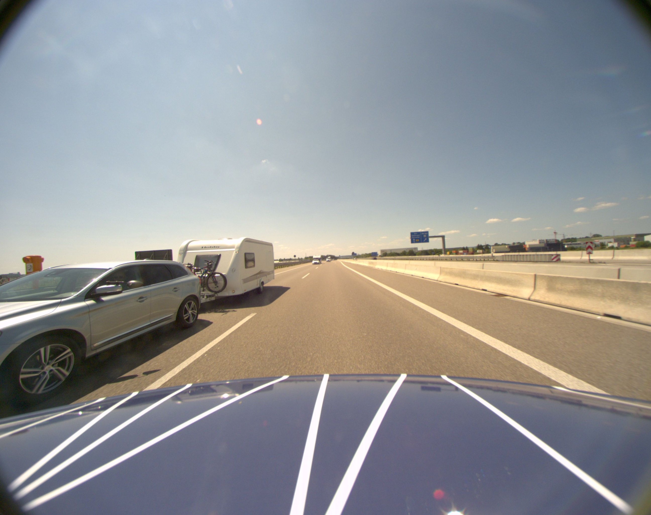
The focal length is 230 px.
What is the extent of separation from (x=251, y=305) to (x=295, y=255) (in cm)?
6467

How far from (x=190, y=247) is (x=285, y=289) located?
5.34 meters

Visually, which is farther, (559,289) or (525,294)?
(525,294)

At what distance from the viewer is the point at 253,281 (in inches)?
373

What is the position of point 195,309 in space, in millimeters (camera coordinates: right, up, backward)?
(-3307, -1240, -5753)

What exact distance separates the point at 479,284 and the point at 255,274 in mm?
9435

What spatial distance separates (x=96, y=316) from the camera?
3.31 m

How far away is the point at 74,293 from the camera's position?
4.52 m

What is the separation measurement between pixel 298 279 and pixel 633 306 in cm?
1646

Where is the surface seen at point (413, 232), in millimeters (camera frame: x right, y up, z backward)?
(29780, 9411, -78591)

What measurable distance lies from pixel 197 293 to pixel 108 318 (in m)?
2.41

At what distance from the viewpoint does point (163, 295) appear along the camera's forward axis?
186 inches

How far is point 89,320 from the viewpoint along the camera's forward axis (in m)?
3.19

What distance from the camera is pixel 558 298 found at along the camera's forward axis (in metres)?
6.19

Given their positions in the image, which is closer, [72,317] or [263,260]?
[72,317]

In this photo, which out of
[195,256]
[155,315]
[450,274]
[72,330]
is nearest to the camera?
[72,330]

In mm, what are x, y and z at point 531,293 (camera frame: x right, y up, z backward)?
(6278, -1029, -7001)

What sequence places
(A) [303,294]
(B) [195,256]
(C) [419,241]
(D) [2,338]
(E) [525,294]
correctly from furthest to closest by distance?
(C) [419,241], (A) [303,294], (B) [195,256], (E) [525,294], (D) [2,338]

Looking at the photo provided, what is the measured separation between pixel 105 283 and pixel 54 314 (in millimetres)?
1983

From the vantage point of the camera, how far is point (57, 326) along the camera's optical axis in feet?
9.53

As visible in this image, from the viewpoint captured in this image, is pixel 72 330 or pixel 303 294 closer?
pixel 72 330

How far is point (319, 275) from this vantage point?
2161 centimetres

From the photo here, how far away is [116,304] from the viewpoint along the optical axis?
3.57m
